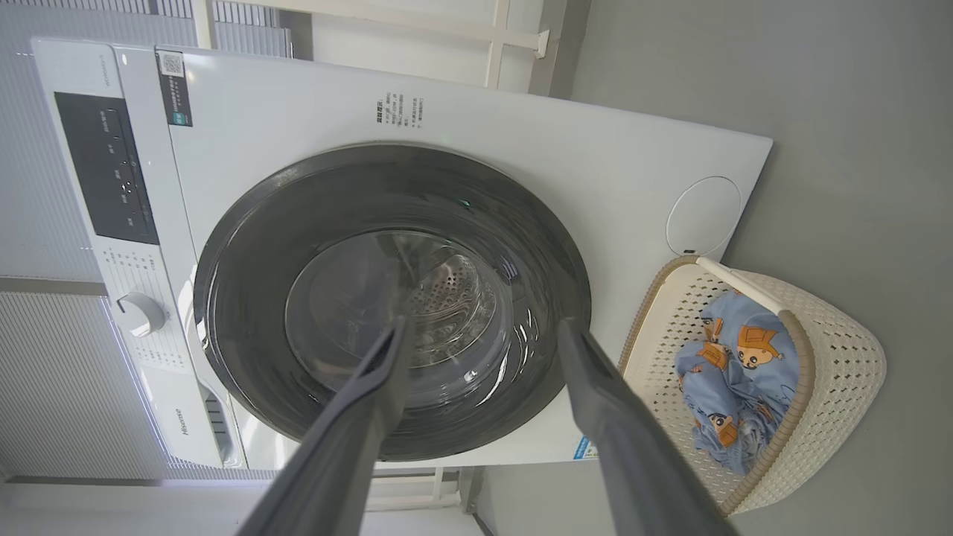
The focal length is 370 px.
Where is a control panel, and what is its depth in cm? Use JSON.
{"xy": [108, 172], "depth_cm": 38.7}
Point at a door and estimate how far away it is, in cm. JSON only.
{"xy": [246, 261], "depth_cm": 37.8}
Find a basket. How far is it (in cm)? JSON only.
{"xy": [840, 358], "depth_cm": 31.3}
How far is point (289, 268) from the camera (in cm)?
41.1
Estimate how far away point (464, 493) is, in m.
1.931
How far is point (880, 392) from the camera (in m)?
0.347
